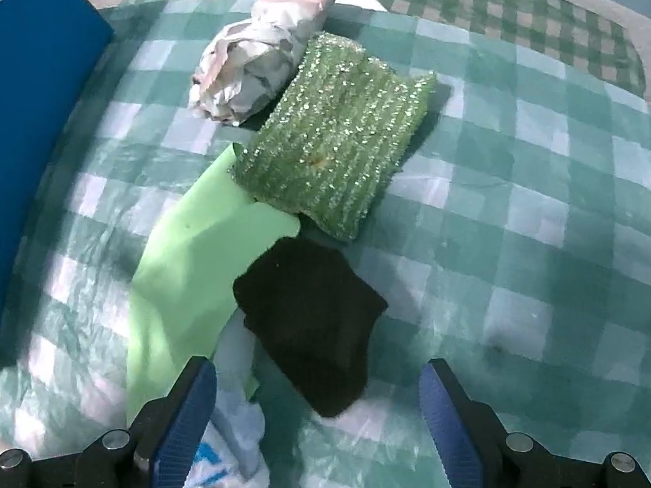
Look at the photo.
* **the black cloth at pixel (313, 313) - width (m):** 0.066
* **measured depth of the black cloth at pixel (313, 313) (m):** 0.149
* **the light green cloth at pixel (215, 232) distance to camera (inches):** 7.9
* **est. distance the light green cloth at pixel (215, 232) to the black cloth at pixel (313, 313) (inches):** 3.2
